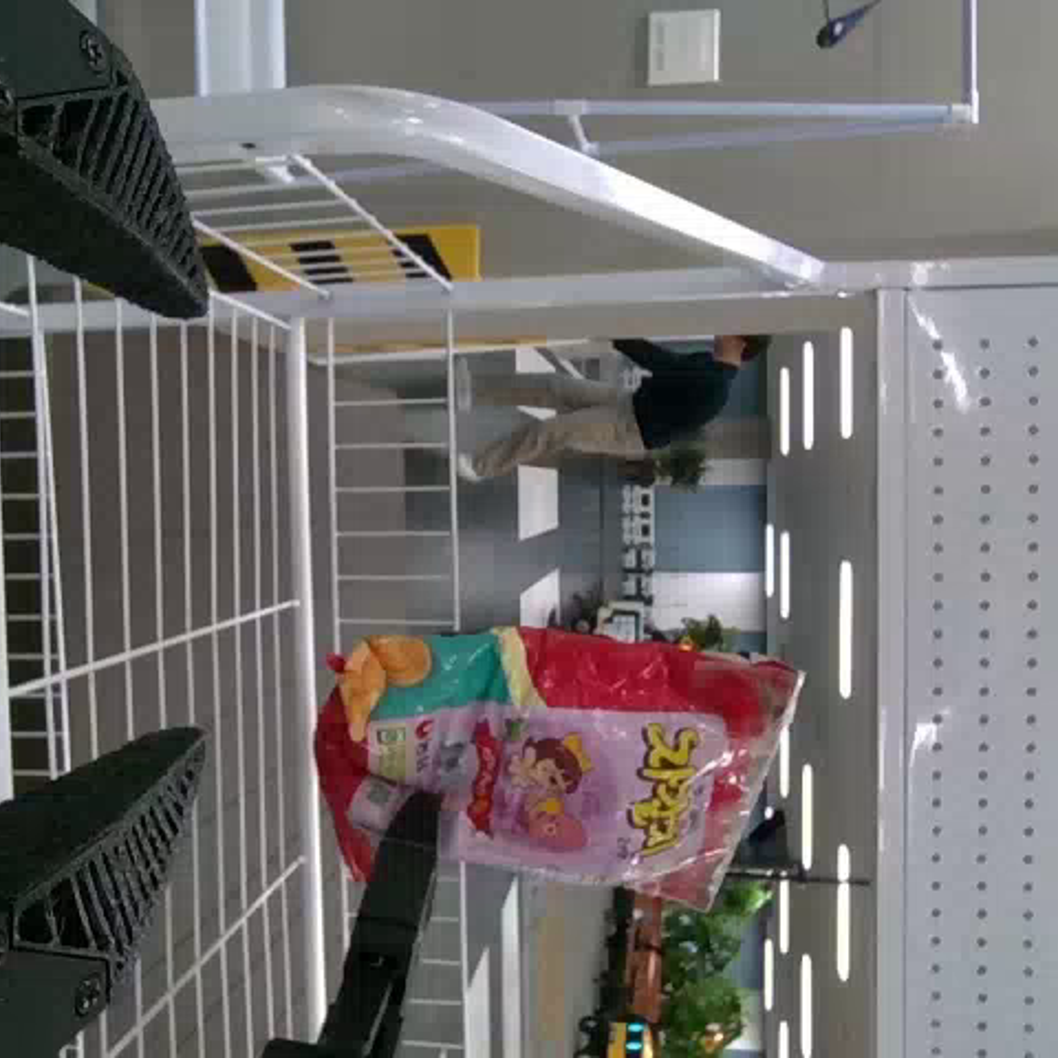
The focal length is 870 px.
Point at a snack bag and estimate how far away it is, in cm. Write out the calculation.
Pixel: (594, 761)
Edges: (315, 742), (761, 780)
Size in pixels = sqrt((761 - 315)**2 + (780 - 742)**2) = 448 px
Actual size ~ 20.8 cm
Distance = focal length * actual size / size in pixels = 870 * 20.8 / 448 = 40.4 cm
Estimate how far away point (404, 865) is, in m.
0.369
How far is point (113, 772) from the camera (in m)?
0.148
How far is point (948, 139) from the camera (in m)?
1.395
